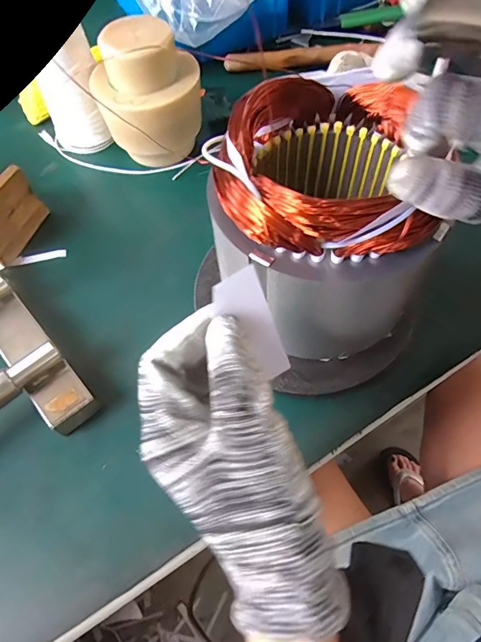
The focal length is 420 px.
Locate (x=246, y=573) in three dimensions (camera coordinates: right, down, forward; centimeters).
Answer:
(0.2, 9.8, 16.3)

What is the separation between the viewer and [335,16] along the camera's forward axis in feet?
1.963

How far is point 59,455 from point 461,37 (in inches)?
13.97

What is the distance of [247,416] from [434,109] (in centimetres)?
14.6

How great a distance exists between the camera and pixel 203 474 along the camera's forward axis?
0.557 ft

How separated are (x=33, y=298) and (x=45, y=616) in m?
0.252

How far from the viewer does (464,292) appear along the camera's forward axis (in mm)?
392

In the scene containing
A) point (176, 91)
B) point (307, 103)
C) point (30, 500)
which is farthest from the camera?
point (176, 91)

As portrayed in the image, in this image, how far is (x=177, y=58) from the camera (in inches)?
16.01

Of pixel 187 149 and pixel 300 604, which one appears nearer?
pixel 300 604

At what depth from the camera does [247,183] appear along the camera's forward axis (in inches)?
8.80

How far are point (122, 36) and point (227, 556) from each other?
442mm

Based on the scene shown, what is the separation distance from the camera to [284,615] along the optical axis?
0.513 feet

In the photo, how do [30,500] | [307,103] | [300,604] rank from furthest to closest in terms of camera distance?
[30,500] > [307,103] > [300,604]

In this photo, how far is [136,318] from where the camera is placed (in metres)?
0.393

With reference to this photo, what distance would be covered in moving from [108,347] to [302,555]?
0.263 m

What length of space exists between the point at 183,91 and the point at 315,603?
438mm

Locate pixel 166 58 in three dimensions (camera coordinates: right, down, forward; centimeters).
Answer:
(-7.1, -25.1, 39.9)

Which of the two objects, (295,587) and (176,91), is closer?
(295,587)

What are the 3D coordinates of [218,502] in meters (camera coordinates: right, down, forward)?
(-0.009, 0.072, 0.165)

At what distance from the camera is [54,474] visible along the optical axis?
324 millimetres

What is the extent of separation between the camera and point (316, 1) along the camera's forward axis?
1.931 ft
